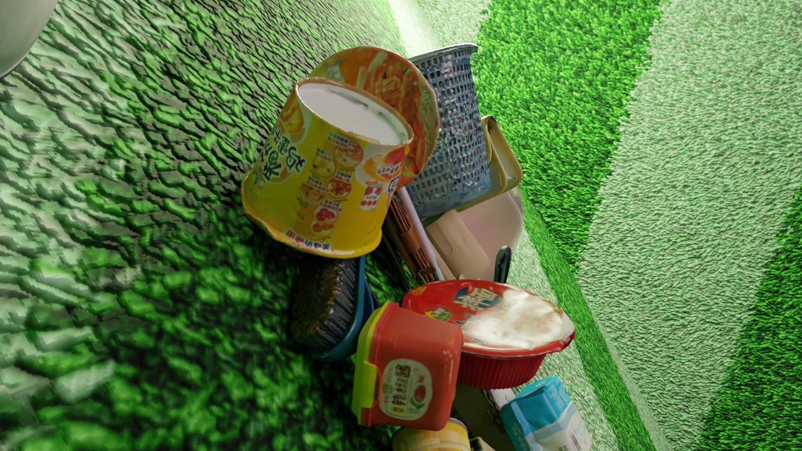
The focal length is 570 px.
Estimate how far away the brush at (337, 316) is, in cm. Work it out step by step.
Edge pixels: (329, 258), (329, 362)
Real size parallel to the image plane ~ 9.2 cm
Apparent size = 362 - 258 = 104 px
Depth = focal length * real size / apparent size = 570 * 9.2 / 104 = 50.4 cm
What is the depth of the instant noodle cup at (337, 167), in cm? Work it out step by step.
Edge pixels: (351, 85), (298, 249)
Real size parallel to the image plane ~ 15.1 cm
Apparent size = sqrt((351 - 298)**2 + (249 - 85)**2) = 172 px
Depth = focal length * real size / apparent size = 570 * 15.1 / 172 = 50.0 cm
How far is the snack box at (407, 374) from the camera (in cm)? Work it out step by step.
Edge pixels: (398, 303), (398, 426)
Real size parallel to the image plane ~ 10.2 cm
Apparent size = 426 - 303 = 123 px
Depth = focal length * real size / apparent size = 570 * 10.2 / 123 = 47.3 cm
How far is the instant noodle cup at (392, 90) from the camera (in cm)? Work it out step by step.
Edge pixels: (328, 57), (420, 173)
Real size parallel to the image plane ~ 16.2 cm
Apparent size = sqrt((420 - 328)**2 + (173 - 57)**2) = 148 px
Depth = focal length * real size / apparent size = 570 * 16.2 / 148 = 62.4 cm
